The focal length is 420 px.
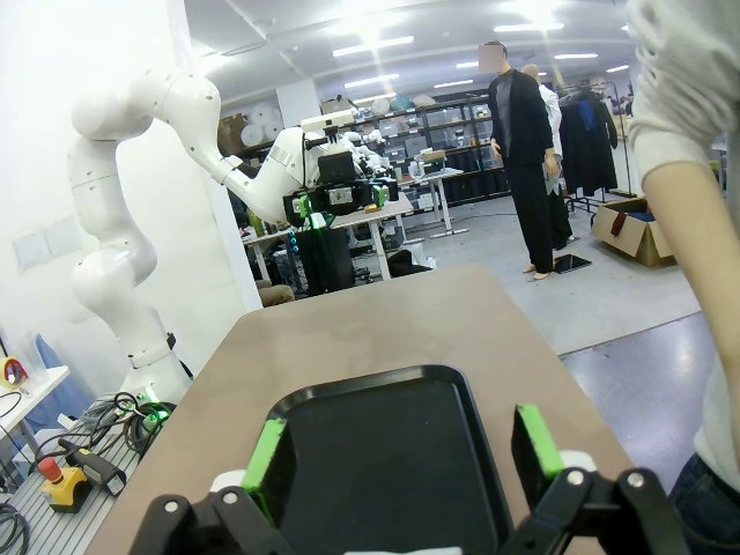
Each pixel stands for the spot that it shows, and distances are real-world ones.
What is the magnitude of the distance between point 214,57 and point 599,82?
14.092 feet

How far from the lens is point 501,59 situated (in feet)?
8.595

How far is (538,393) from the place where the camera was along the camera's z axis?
1.488 feet

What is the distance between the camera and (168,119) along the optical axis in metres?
0.636

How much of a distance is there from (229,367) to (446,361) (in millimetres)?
395

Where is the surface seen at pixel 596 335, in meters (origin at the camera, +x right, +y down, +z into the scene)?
(1.248, 0.251, 2.043)

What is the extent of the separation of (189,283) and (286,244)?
193.7 cm

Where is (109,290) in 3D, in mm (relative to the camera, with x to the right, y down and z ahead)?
(-494, 1, 675)

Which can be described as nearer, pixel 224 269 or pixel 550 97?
pixel 224 269

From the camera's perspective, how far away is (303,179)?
25.18 inches

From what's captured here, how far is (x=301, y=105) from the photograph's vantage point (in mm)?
4961

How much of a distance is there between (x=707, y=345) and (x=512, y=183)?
181.8 cm

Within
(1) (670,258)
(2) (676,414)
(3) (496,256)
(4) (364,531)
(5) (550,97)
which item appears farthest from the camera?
(3) (496,256)

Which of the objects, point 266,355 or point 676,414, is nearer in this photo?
point 266,355

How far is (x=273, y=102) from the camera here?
489.6 cm

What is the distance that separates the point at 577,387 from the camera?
1.452 feet

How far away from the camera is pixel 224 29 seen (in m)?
2.981

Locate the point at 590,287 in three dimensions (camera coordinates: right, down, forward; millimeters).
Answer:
(1521, -21, 2583)

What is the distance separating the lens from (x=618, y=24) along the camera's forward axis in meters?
3.819

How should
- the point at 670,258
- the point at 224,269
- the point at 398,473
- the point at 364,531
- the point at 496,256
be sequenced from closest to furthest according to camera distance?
1. the point at 364,531
2. the point at 398,473
3. the point at 224,269
4. the point at 670,258
5. the point at 496,256

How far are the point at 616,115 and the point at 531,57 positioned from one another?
1195 mm

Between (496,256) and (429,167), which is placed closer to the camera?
(496,256)

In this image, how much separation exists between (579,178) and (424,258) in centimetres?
186.5
